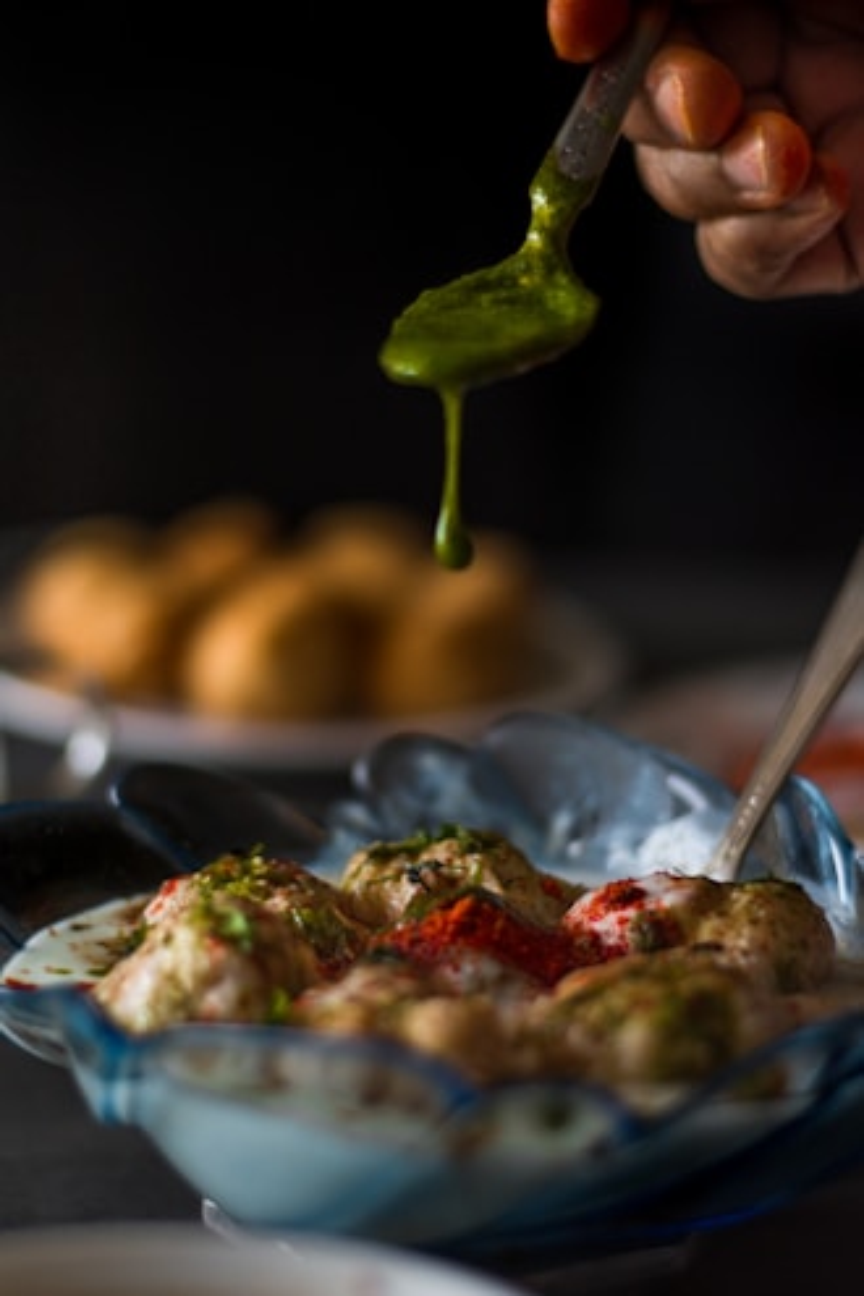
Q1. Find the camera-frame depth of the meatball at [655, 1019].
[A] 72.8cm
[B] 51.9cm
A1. A

